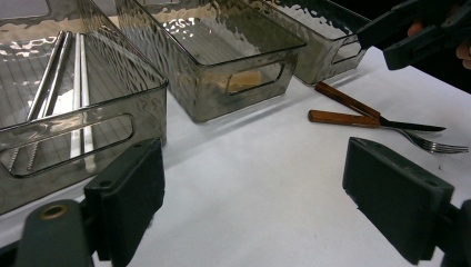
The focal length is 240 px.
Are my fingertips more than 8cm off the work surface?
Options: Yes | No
Yes

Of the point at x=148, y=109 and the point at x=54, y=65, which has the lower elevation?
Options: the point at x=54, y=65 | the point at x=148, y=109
the point at x=54, y=65

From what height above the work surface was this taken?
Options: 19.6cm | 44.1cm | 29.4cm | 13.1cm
19.6cm

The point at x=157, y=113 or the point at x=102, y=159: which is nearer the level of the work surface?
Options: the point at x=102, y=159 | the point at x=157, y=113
the point at x=102, y=159

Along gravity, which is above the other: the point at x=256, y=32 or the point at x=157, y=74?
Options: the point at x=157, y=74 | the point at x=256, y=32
the point at x=157, y=74

